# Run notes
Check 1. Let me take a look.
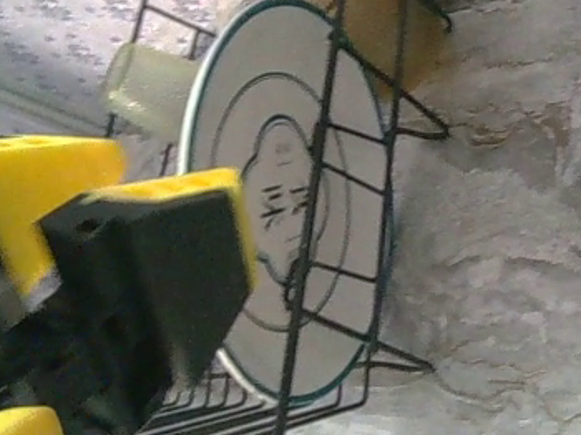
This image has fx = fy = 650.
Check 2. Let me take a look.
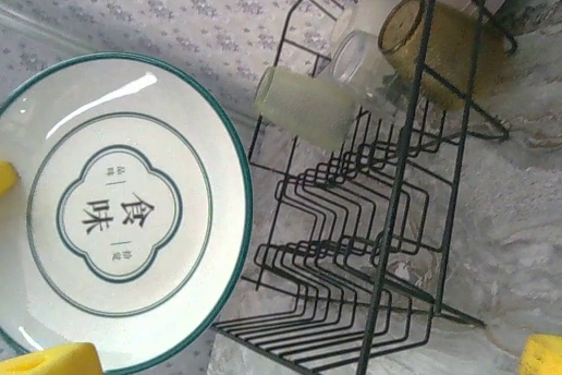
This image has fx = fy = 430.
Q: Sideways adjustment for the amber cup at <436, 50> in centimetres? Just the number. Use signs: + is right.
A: 9.6
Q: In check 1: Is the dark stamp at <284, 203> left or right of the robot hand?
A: left
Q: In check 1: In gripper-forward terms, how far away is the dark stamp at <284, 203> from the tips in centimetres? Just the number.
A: 23.4
